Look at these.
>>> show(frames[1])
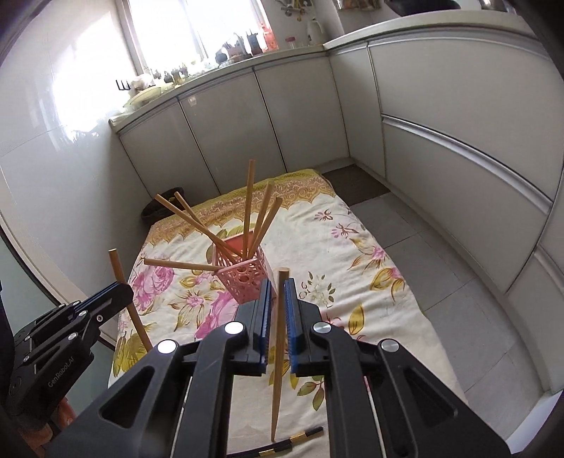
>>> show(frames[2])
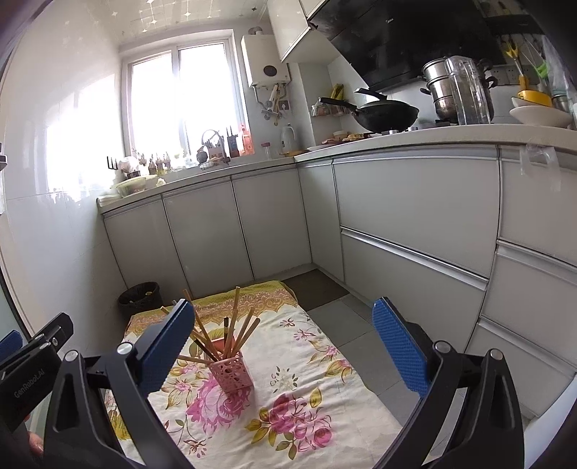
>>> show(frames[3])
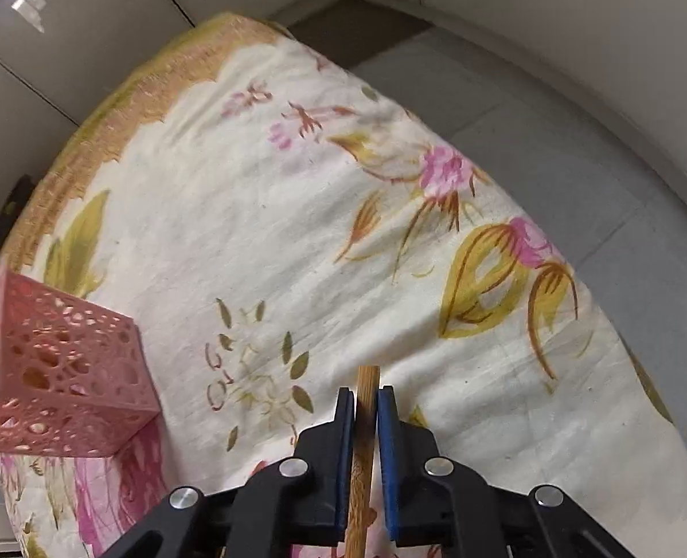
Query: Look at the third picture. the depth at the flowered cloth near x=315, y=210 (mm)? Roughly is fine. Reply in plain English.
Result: About 174 millimetres.
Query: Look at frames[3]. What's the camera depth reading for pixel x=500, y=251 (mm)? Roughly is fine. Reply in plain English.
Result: 135 millimetres from the camera.
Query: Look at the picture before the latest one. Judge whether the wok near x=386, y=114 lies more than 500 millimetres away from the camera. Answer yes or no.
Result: Yes
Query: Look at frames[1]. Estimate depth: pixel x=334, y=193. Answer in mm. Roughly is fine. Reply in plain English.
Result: That's 550 millimetres.
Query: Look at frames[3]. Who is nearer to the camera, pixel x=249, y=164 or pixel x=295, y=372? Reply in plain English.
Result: Pixel x=295, y=372 is nearer the lens.
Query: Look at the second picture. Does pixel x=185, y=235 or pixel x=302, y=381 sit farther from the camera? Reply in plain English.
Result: It would be pixel x=185, y=235.
